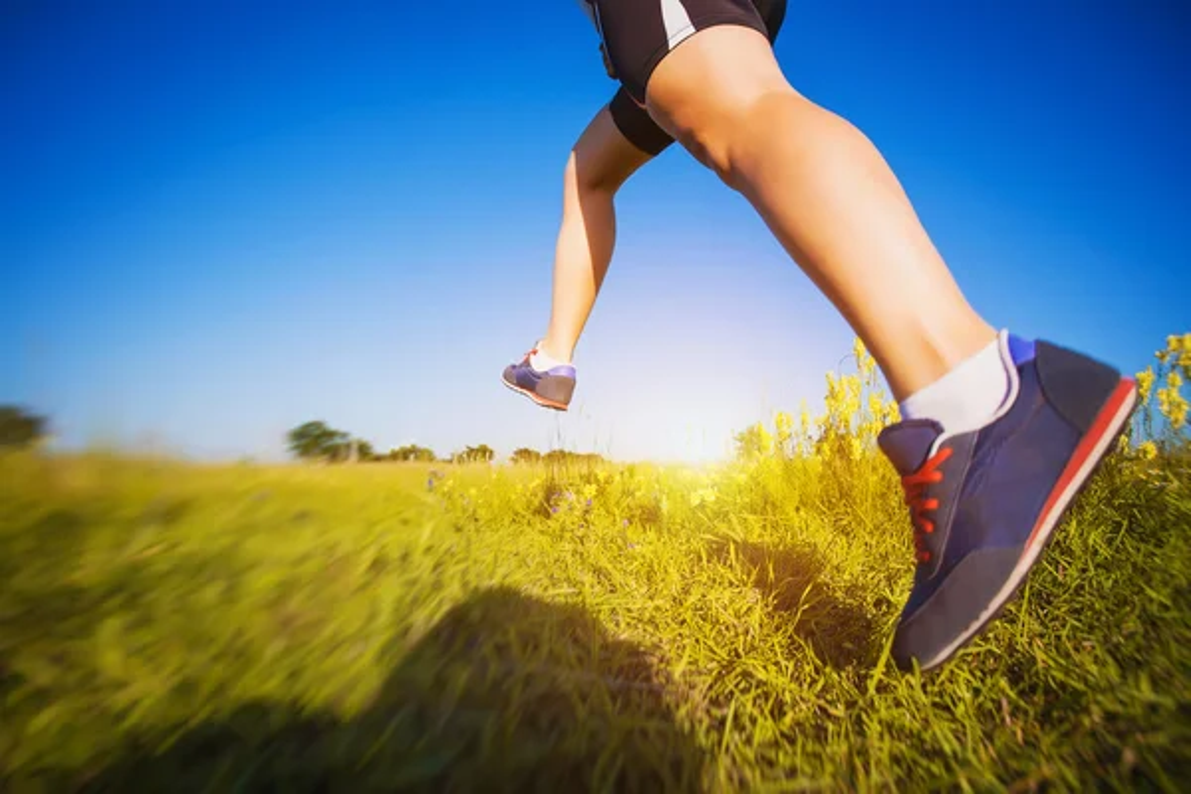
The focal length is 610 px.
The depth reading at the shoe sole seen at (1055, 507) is 431 millimetres.
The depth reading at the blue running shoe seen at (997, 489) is 436 millimetres.
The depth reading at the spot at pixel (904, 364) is 449 millimetres.
